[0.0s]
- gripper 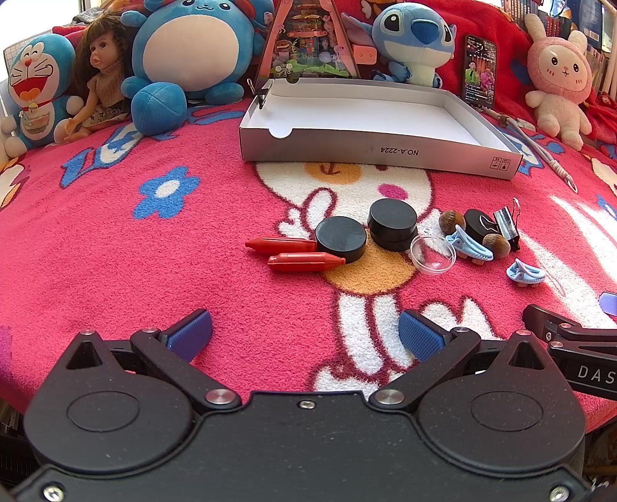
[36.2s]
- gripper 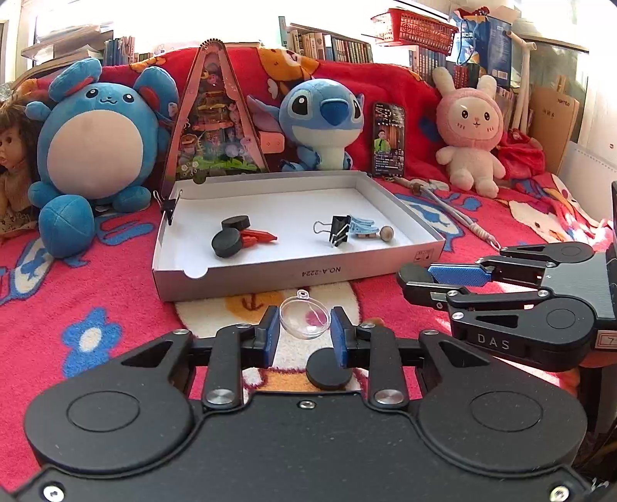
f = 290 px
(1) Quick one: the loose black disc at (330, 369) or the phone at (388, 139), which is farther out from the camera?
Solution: The phone.
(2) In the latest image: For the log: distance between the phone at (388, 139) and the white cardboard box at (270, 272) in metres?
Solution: 0.447 m.
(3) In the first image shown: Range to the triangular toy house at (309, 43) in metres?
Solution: 0.376 m.
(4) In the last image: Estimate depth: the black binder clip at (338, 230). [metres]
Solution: 0.320 m.
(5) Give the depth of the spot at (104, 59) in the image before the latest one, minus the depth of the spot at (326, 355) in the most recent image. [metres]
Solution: 0.118 m.
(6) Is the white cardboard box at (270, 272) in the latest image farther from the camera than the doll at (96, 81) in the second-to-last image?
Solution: No.
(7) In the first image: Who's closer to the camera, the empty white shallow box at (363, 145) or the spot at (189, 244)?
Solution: The spot at (189, 244).
